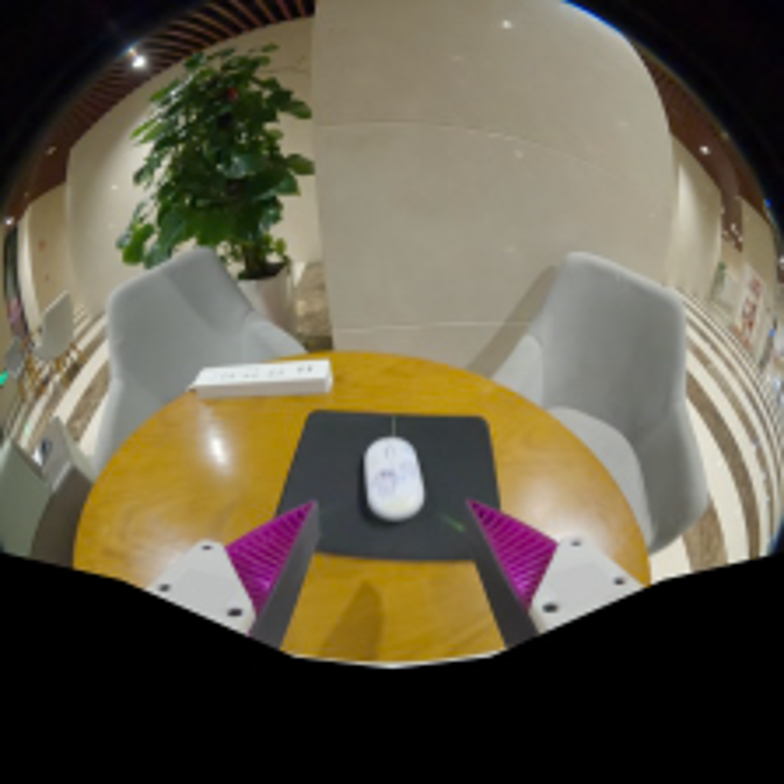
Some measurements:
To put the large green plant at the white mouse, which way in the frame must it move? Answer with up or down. down
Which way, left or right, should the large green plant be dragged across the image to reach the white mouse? right
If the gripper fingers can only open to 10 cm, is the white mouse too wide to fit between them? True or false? False.
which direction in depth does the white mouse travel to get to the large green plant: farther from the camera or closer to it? farther
